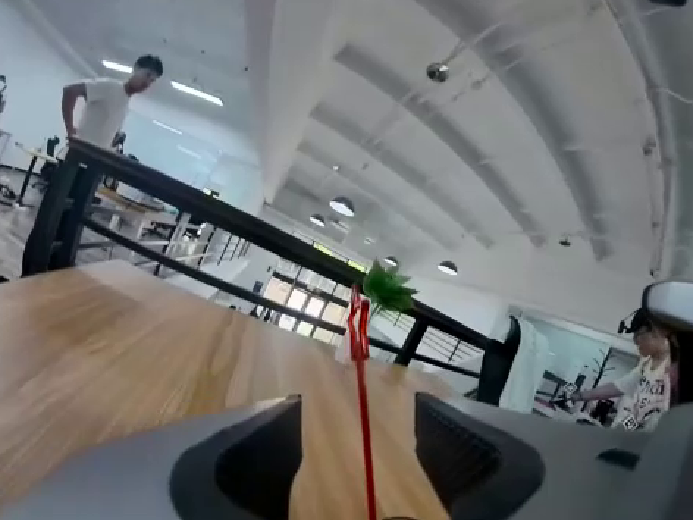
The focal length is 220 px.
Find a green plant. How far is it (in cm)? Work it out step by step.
Location: (389, 294)
Opposite edges: (386, 269), (392, 311)
Span in the image = sqrt((392 - 386)**2 + (311 - 269)**2) = 42 px
Physical span ~ 9.8 cm
Distance from the camera = focal length * physical span / span in the image = 220 * 9.8 / 42 = 51.3 cm
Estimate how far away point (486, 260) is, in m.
5.607
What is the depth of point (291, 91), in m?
2.079
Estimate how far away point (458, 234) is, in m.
6.085
